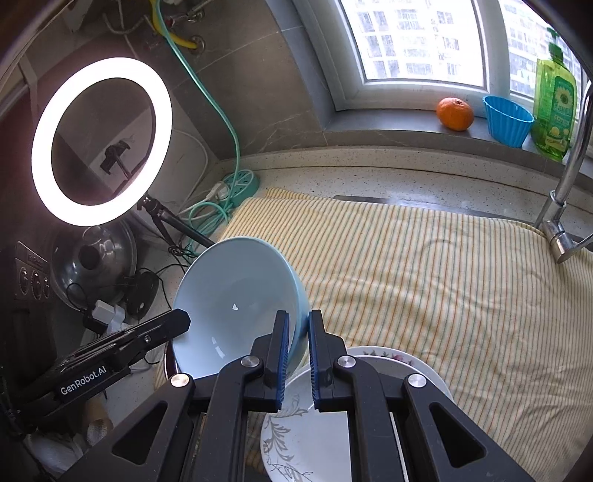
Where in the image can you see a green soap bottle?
[554,108]

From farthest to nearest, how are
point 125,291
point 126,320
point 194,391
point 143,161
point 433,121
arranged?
point 125,291, point 126,320, point 433,121, point 143,161, point 194,391

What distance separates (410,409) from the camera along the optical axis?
54mm

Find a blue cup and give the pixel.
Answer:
[507, 121]

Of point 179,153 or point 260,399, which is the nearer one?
point 260,399

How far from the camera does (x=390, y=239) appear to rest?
1.001 feet

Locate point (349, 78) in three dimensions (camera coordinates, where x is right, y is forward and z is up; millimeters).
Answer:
(117, 392, 405)

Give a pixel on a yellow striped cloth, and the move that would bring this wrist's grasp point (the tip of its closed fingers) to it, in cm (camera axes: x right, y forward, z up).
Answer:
[426,282], offset (15.9, 12.2, 0.6)

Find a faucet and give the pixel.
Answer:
[550, 213]

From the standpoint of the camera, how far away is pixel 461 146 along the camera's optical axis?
311 mm

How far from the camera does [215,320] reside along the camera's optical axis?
0.166 m

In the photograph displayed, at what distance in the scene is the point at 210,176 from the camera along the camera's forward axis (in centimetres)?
61.3

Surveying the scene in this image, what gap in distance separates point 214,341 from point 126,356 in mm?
74

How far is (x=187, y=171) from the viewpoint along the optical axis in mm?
547

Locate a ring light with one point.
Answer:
[100,141]

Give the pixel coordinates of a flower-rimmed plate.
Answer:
[415,365]

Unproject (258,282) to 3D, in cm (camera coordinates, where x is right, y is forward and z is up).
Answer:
(-2.7, 15.9, -1.7)

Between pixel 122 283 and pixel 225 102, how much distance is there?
550 mm

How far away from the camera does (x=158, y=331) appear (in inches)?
5.13

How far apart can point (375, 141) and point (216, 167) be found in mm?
461

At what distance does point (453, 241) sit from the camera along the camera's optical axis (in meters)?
0.267

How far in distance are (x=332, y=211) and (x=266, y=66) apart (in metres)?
0.317

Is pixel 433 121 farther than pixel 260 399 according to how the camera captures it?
Yes
